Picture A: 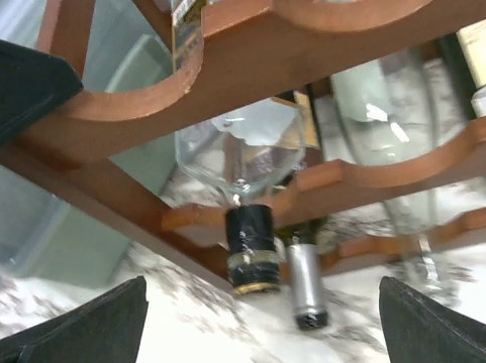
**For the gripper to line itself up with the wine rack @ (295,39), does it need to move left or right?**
Right

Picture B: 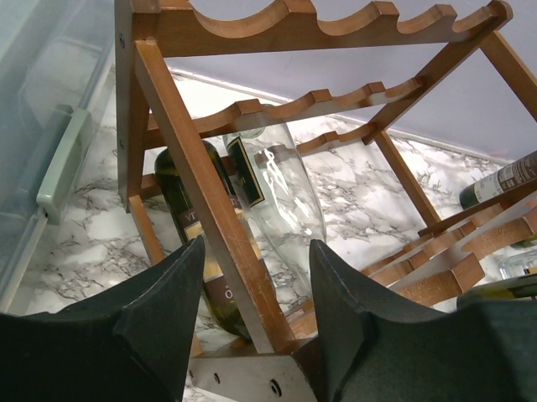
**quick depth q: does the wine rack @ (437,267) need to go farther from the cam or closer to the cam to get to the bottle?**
Farther

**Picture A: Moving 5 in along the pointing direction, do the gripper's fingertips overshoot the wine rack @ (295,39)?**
Yes

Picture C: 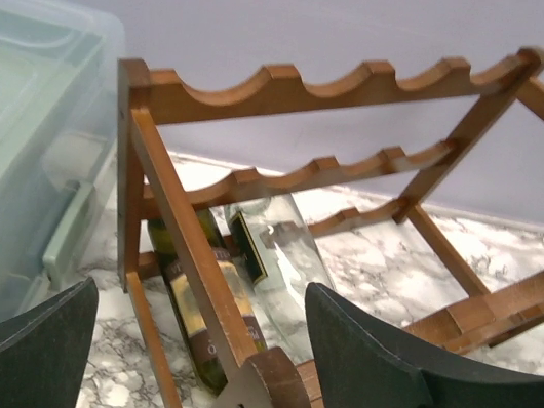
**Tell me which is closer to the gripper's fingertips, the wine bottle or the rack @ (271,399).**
The rack

